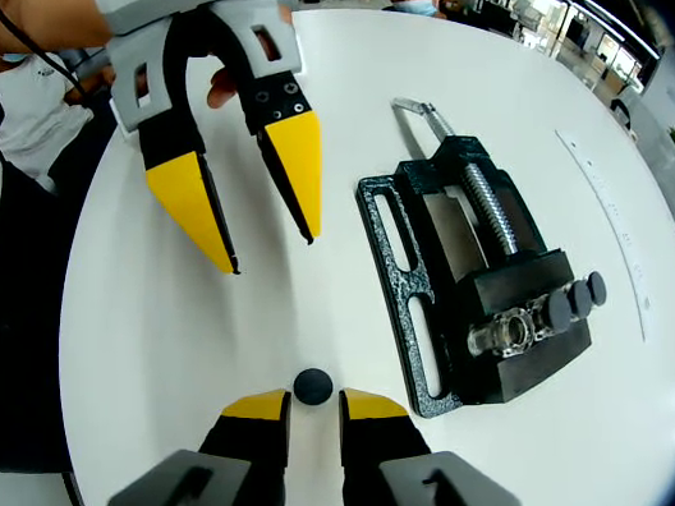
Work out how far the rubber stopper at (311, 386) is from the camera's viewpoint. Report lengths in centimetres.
11.6 centimetres.
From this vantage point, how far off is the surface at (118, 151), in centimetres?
20.5 centimetres.
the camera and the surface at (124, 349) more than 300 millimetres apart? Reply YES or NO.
NO.
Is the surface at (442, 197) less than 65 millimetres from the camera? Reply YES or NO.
NO.
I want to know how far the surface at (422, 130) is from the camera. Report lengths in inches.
8.5 inches.
